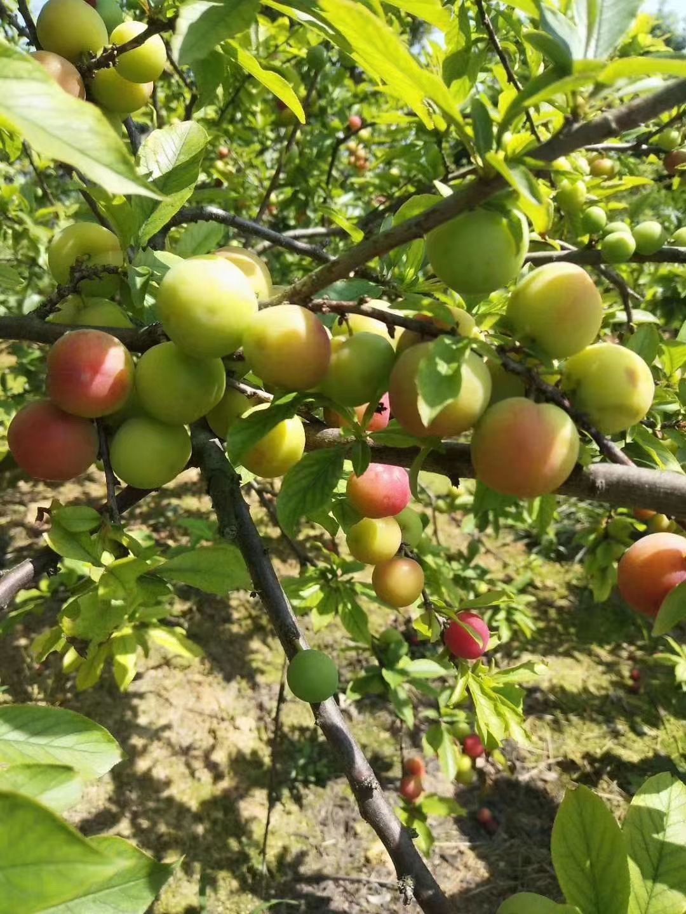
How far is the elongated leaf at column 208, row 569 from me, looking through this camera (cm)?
Roughly 44.6 centimetres from the viewpoint.
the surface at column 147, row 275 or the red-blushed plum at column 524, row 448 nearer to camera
I'd say the red-blushed plum at column 524, row 448.
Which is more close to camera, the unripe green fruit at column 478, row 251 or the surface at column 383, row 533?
Looks like the unripe green fruit at column 478, row 251.
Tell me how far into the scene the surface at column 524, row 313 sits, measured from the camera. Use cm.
The camera is 37.7 centimetres from the surface at column 524, row 313.
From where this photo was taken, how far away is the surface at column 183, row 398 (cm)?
41.1 centimetres.
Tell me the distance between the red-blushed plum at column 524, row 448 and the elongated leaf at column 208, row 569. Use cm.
They're about 18.8 centimetres apart.
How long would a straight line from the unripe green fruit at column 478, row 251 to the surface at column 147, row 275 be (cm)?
My estimate is 19.2 centimetres.
